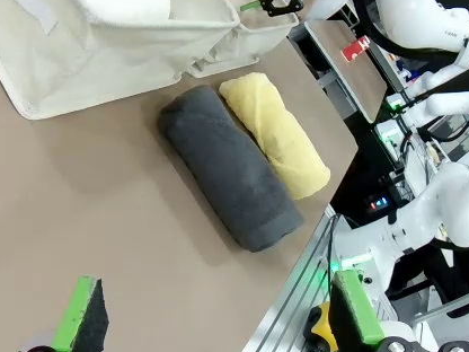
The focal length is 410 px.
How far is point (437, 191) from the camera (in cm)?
84.2
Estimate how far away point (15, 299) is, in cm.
28.2
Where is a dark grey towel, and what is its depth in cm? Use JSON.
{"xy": [233, 175], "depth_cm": 46.7}
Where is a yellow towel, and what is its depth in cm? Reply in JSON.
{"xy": [254, 99], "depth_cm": 62.1}
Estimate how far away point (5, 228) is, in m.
0.303
